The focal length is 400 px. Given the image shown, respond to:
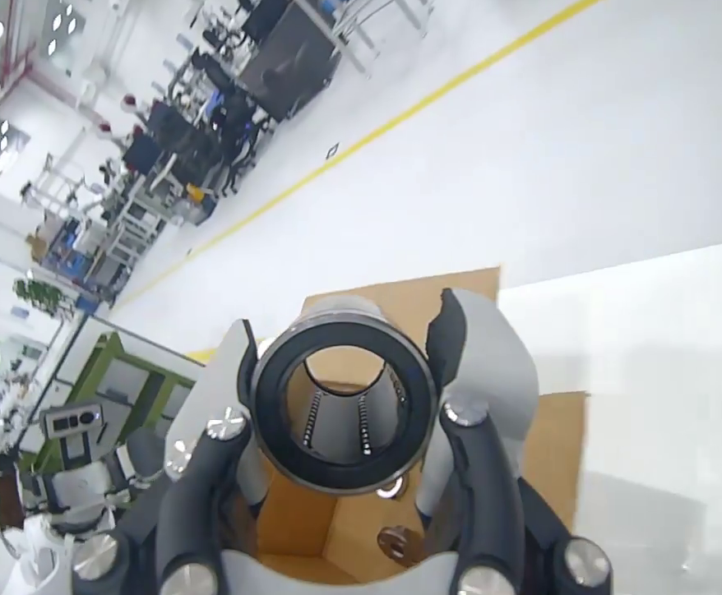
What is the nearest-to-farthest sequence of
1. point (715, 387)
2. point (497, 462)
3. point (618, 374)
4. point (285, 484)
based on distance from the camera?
1. point (497, 462)
2. point (715, 387)
3. point (618, 374)
4. point (285, 484)

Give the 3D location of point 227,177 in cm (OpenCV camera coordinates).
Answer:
(-171.6, -149.2, 498.8)

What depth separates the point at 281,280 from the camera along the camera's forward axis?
106.42 inches

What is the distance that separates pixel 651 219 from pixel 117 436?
2.335 m

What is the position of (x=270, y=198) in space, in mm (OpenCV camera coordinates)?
(-880, -909, 3720)

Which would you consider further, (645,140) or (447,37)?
(447,37)

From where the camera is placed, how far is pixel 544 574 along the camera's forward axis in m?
0.064

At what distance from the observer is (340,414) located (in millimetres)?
125

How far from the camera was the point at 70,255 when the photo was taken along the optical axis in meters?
5.272

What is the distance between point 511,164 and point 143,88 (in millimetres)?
6135

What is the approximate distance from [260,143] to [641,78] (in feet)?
14.579

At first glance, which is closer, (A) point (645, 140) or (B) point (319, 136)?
(A) point (645, 140)

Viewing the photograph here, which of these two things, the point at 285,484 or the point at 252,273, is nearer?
the point at 285,484

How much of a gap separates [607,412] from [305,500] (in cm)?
39.0

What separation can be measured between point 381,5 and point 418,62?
173.6 cm

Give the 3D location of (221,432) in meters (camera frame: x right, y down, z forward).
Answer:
(-0.031, 0.029, 0.082)

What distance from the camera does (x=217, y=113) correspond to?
4632mm

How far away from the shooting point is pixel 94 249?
17.458ft

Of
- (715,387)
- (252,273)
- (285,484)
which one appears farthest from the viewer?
(252,273)

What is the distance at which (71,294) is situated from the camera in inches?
212.77

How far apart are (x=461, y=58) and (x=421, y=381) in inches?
107.72

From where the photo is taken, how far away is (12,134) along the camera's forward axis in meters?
5.624

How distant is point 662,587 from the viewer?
297 millimetres
